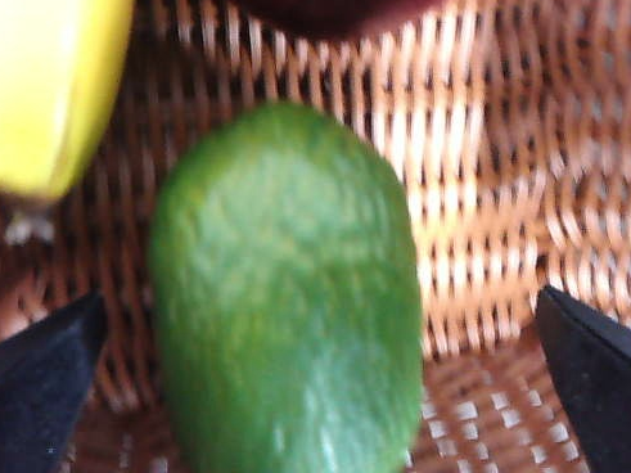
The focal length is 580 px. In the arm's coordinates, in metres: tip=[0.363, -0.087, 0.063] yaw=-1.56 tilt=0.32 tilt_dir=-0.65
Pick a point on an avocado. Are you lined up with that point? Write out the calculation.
Avocado: at (285, 294)
Spot straight below the gripper: (327, 304)
Error right in the image ≈ -0.012 m
Error up in the image ≈ 0.010 m
Image right, in the arm's axes = (cos(yaw), sin(yaw)) = (cos(-1.56), sin(-1.56)) = (0.011, -1.000)
Image up, in the arm's axes = (-sin(yaw), cos(yaw)) = (1.000, 0.011)
Move = error right × image right + error up × image up = -0.012 × (0.011, -1.000) + 0.010 × (1.000, 0.011) = (0.010, 0.012) m
Target = tip + move = (0.363, -0.087) + (0.010, 0.012) = (0.373, -0.075) m
Length of the move = √(0.010² + 0.012²) = 0.016 m
Lined up (within 0.02 m)? 0.016 < 0.02, so yes
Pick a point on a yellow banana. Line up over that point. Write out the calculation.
Yellow banana: at (19, 10)
Spot straight below the gripper: (327, 304)
Error right in the image ≈ -0.054 m
Error up in the image ≈ 0.059 m
Image right, in the arm's axes = (cos(yaw), sin(yaw)) = (cos(-1.56), sin(-1.56)) = (0.011, -1.000)
Image up, in the arm's axes = (-sin(yaw), cos(yaw)) = (1.000, 0.011)
Move = error right × image right + error up × image up = -0.054 × (0.011, -1.000) + 0.059 × (1.000, 0.011) = (0.058, 0.055) m
Target = tip + move = (0.363, -0.087) + (0.058, 0.055) = (0.421, -0.032) m
Length of the move = √(0.058² + 0.055²) = 0.080 m
Already lined up (within 0.02 m)? 0.080 ≥ 0.02, so no
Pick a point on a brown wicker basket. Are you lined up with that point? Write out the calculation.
Brown wicker basket: at (506, 179)
Spot straight below the gripper: (327, 304)
Error right in the image ≈ 0.056 m
Error up in the image ≈ 0.021 m
Image right, in the arm's axes = (cos(yaw), sin(yaw)) = (cos(-1.56), sin(-1.56)) = (0.011, -1.000)
Image up, in the arm's axes = (-sin(yaw), cos(yaw)) = (1.000, 0.011)
Move = error right × image right + error up × image up = 0.056 × (0.011, -1.000) + 0.021 × (1.000, 0.011) = (0.022, -0.056) m
Target = tip + move = (0.363, -0.087) + (0.022, -0.056) = (0.385, -0.143) m
Length of the move = √(0.022² + (-0.056)²) = 0.060 m
Lined up (within 0.02 m)? 0.060 ≥ 0.02, so no
